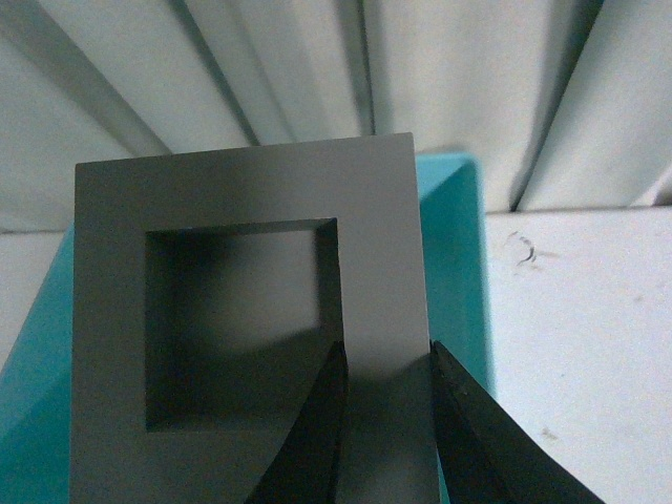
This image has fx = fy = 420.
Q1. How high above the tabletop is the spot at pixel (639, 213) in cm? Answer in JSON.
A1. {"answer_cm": 0.0}

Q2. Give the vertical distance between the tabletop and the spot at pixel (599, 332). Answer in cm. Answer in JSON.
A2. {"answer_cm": 0.0}

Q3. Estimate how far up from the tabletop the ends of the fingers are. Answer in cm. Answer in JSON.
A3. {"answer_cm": 23.1}

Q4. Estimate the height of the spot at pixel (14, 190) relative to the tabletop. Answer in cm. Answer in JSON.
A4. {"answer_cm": 8.5}

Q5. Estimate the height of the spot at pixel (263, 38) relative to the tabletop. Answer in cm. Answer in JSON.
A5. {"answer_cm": 20.4}

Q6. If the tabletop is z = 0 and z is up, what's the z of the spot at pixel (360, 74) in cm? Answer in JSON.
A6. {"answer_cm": 16.6}

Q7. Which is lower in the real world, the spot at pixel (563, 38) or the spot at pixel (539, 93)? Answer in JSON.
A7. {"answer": "spot at pixel (539, 93)"}

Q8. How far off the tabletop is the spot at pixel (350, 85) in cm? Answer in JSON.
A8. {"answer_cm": 16.2}

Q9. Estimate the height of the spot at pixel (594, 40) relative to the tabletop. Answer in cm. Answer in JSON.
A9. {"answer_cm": 17.1}

